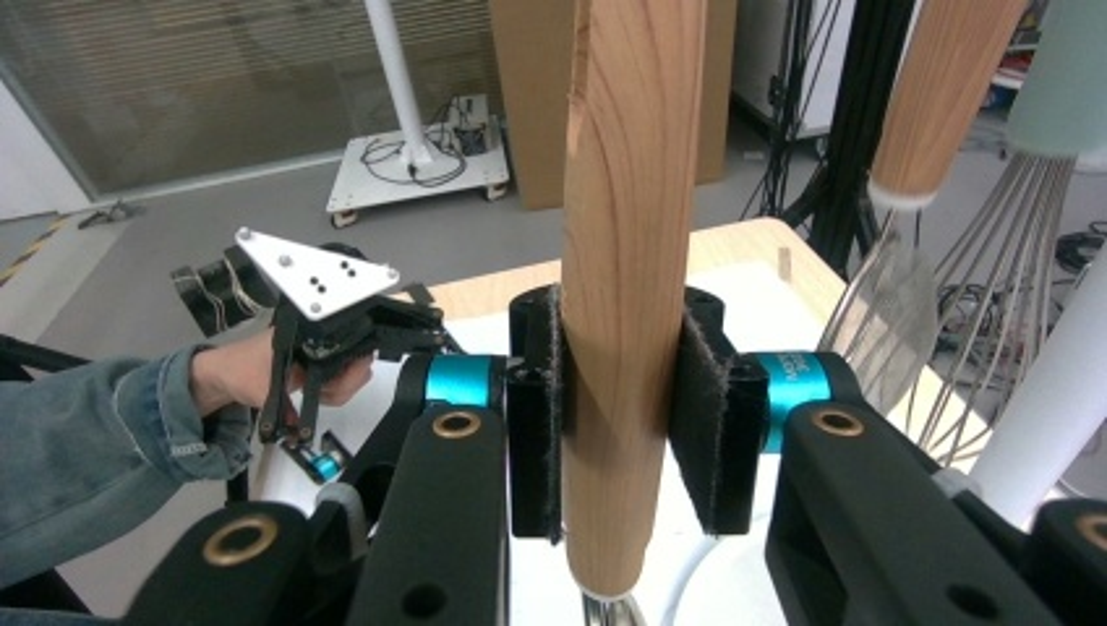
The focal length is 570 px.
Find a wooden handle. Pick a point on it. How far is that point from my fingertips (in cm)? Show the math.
Where the fingertips would meet: at (598, 344), depth ~ 11.2 cm
Wooden handle: at (640, 35), depth ~ 7.2 cm
Forward = object depth - fingertip depth = 7.2 - 11.2 = -4.0 cm
Right of the fingertips ~ 0.2 cm
Down from the fingertips ~ -4.2 cm
Distance = sqrt(forward**2 + right**2 + down**2) = sqrt((-4.0)**2 + 0.2**2 + (-4.2)**2) = 5.8 cm
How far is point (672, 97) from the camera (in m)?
0.076
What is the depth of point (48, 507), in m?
0.408
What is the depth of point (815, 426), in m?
0.069
